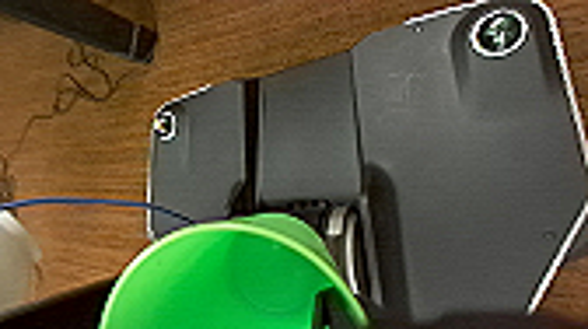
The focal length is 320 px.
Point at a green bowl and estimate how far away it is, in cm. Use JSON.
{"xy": [232, 281], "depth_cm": 17.4}
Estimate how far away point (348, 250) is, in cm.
31.9
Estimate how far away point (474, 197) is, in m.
0.359
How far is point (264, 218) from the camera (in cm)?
14.2
